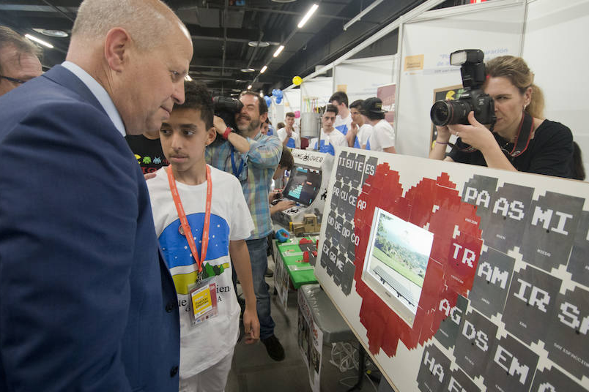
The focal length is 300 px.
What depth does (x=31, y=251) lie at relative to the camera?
41 centimetres

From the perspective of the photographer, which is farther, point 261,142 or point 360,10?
point 360,10

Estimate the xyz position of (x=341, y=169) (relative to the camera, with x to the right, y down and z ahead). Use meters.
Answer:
(0.25, -0.15, 1.65)

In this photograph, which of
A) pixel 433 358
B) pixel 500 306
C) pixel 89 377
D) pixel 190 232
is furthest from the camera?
pixel 190 232

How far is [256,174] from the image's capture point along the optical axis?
213 centimetres

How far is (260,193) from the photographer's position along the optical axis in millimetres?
2157

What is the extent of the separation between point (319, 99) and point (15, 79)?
6786mm

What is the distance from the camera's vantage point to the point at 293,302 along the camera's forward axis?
318 centimetres

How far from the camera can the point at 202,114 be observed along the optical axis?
1.31 m

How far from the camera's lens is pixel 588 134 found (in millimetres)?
2122

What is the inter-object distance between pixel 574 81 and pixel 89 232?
303cm

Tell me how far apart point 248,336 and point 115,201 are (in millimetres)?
1269

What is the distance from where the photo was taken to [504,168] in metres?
1.15

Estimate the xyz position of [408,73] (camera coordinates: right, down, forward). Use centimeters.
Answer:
(93, -101, 246)

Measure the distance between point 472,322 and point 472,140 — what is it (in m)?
0.71

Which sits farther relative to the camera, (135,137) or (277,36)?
(277,36)

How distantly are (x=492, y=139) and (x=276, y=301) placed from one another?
2.64 m

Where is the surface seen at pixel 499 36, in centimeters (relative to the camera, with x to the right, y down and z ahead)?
(147, -115, 216)

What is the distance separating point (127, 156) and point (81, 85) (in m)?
0.19

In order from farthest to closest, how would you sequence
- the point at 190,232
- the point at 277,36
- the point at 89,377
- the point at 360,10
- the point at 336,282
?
1. the point at 277,36
2. the point at 360,10
3. the point at 336,282
4. the point at 190,232
5. the point at 89,377

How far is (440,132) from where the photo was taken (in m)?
1.52

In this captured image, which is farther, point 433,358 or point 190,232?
point 190,232

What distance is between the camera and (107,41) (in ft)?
1.99
